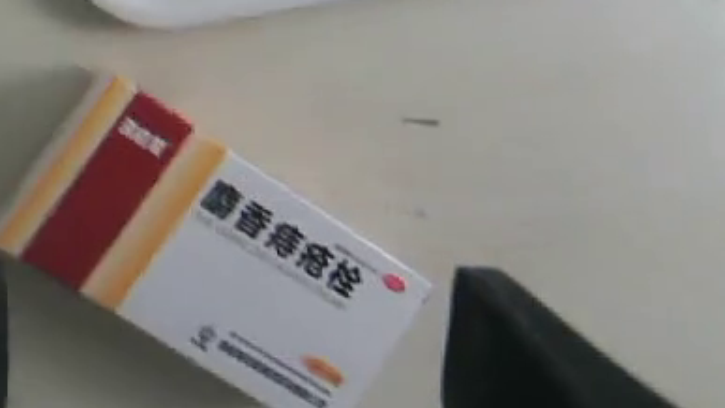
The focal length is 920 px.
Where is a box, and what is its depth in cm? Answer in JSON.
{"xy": [139, 210], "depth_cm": 26.0}
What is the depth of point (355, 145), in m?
0.306
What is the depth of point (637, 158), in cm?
32.9
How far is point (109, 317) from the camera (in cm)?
29.6
